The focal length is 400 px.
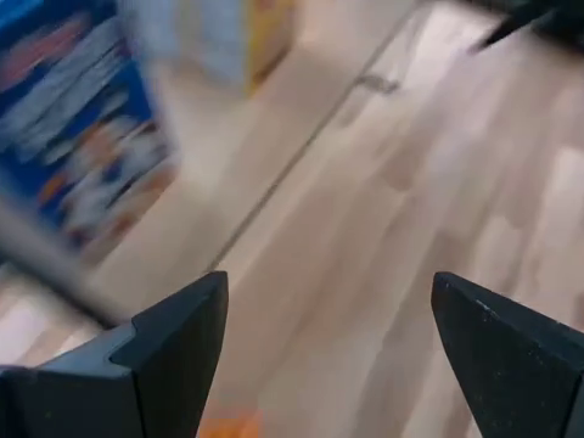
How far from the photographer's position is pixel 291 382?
316 millimetres

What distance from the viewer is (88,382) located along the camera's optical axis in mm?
48

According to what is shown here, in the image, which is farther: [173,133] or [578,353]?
[173,133]

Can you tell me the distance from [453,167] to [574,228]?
139mm

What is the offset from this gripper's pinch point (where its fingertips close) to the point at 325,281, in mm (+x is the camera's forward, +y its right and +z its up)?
(251, 19, -37)

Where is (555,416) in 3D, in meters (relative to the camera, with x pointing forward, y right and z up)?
(0.061, 0.042, -0.032)

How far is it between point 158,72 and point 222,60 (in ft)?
0.171

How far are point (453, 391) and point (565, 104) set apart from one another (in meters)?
0.407

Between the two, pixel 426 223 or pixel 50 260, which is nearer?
pixel 50 260

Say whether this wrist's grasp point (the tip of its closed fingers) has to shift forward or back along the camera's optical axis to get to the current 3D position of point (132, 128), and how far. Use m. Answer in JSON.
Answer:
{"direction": "forward", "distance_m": 0.064}

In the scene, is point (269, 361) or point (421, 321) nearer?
point (269, 361)

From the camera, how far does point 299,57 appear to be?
0.286 m

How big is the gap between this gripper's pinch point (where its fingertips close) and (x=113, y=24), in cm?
11.9

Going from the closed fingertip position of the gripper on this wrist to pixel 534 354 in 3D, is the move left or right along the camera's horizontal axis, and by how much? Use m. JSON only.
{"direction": "right", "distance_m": 0.029}

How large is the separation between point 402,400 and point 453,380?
0.048 meters

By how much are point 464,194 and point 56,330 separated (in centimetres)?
40.7

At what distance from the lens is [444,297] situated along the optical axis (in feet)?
0.320

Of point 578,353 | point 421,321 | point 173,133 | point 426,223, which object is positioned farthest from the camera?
point 426,223

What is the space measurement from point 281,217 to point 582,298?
0.981 feet

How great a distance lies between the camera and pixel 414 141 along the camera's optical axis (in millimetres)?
451

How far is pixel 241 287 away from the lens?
13.86 inches

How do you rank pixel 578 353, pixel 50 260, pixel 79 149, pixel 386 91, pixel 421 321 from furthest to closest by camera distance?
pixel 386 91 > pixel 421 321 > pixel 50 260 > pixel 79 149 > pixel 578 353

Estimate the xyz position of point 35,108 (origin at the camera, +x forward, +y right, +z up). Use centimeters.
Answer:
(12.7, -8.2, 3.5)

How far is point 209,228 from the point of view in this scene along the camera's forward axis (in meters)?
0.214

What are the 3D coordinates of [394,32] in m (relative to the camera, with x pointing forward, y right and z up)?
(0.316, 0.083, 0.150)

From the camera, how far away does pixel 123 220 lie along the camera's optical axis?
200mm

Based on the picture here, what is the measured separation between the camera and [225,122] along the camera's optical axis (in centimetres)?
25.1
